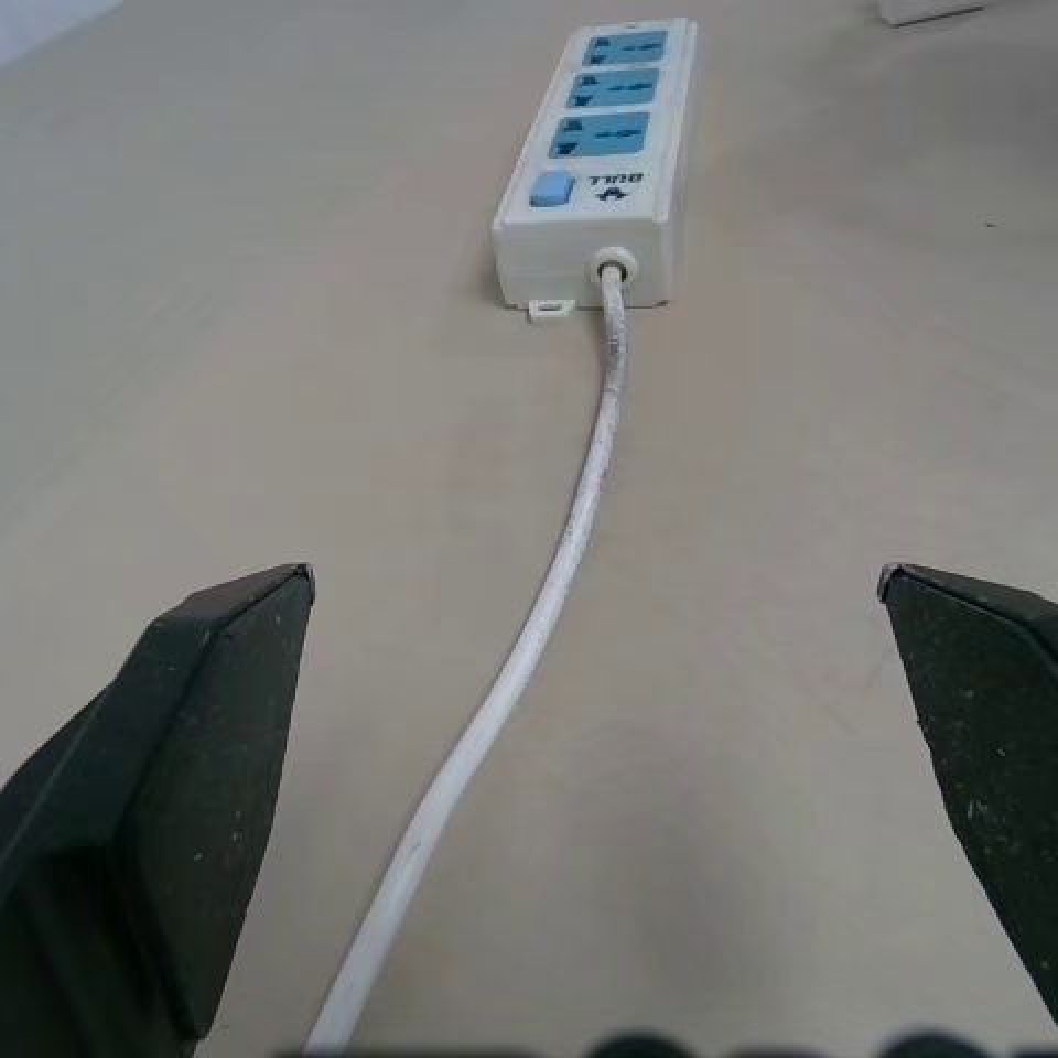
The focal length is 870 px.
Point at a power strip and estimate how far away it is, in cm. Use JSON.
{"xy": [591, 199], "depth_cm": 26.8}
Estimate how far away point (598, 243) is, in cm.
26.7
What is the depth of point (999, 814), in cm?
8.0
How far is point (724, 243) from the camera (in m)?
0.302
